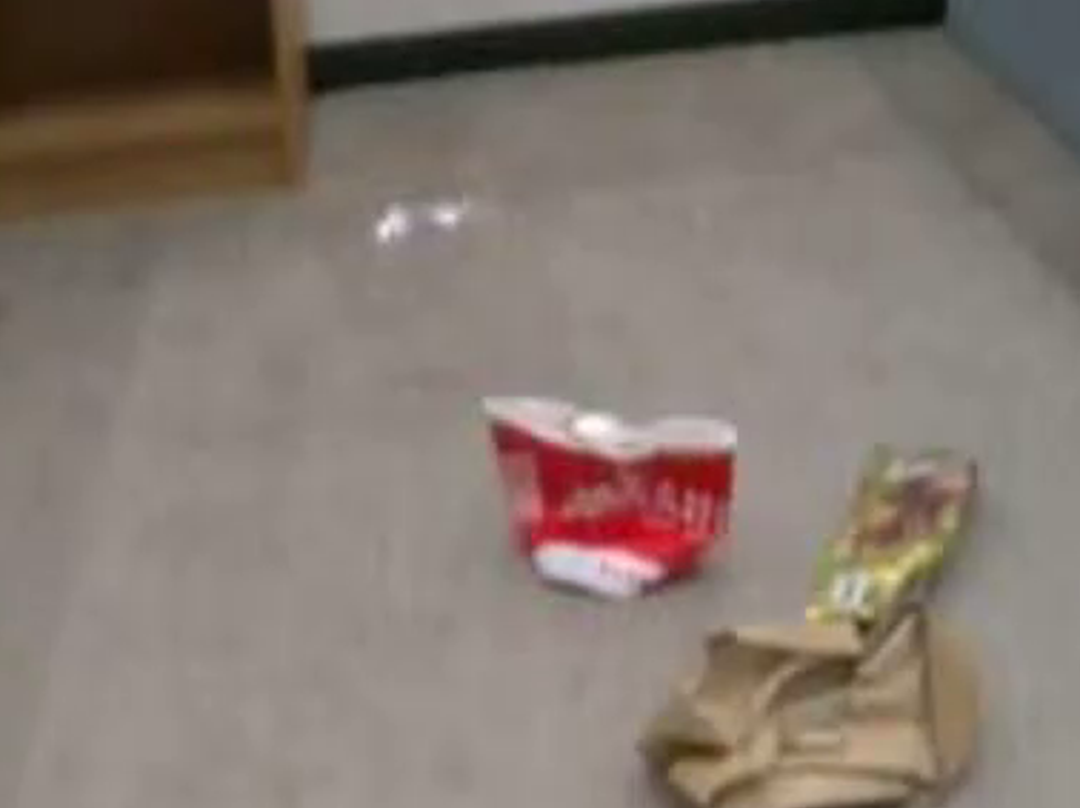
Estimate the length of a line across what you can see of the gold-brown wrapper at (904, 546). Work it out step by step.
Actual span ≈ 6.8 cm
Opposite edges: (845, 519), (944, 565)
Span in pixels = sqrt((944 - 845)^2 + (565 - 519)^2) = 109 px
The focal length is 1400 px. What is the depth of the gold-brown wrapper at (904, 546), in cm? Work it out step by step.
Distance = focal length * actual span / span in pixels = 1400 * 6.8 / 109 = 87.3 cm
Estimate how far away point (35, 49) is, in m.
1.780
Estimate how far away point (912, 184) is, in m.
1.383
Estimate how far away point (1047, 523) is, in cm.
90.1
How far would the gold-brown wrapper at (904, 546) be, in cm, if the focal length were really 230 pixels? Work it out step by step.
Distance = focal length * actual span / span in pixels = 230 * 6.8 / 109 = 14.3 cm
